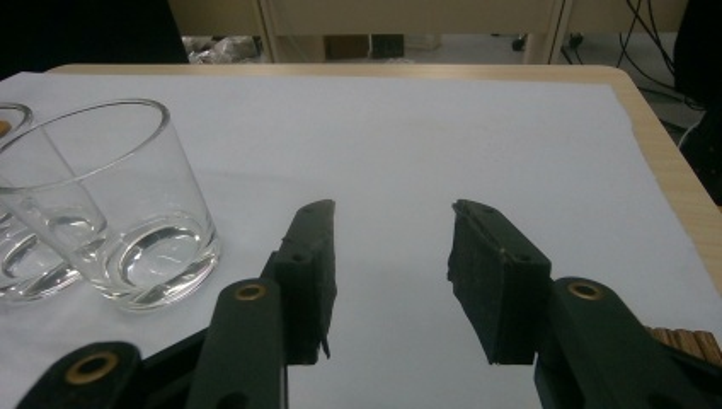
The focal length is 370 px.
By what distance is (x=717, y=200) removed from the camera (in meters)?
1.11

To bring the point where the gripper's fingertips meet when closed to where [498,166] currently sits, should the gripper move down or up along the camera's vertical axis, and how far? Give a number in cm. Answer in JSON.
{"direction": "up", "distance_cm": 3.3}

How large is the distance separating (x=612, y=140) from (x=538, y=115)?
56mm

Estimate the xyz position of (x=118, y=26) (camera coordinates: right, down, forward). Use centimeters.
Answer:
(-83.0, -61.2, 125.6)

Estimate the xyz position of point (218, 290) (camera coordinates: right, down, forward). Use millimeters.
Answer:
(-75, 45, 195)

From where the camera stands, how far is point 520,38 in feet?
7.18

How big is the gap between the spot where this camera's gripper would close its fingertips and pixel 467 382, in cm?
8.2

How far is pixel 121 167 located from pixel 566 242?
21.3 centimetres

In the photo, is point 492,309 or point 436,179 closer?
point 492,309

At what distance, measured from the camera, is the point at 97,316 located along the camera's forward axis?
190mm

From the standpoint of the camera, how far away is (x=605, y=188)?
228 millimetres

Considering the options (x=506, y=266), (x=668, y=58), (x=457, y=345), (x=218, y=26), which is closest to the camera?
(x=506, y=266)

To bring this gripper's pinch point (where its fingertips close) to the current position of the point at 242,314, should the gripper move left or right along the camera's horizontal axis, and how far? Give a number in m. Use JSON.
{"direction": "left", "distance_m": 0.029}

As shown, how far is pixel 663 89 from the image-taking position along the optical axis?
165.0 cm

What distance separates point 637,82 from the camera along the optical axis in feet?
5.55

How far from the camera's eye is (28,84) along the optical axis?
1.546 feet

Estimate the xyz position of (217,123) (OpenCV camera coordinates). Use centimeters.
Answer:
(-13.1, -7.5, 33.7)

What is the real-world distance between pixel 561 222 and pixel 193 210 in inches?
7.84

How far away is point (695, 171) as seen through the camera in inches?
45.94

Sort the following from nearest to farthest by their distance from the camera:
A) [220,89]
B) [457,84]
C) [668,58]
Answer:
1. [457,84]
2. [220,89]
3. [668,58]

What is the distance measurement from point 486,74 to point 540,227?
0.26 meters

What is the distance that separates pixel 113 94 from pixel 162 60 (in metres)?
1.19

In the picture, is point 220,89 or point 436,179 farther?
point 220,89

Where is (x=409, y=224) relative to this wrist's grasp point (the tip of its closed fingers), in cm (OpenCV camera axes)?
(2.0, 0.5, 10.7)

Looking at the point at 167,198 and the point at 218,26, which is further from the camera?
the point at 218,26

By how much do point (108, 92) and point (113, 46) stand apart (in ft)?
3.59

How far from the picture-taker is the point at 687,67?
1.14 m
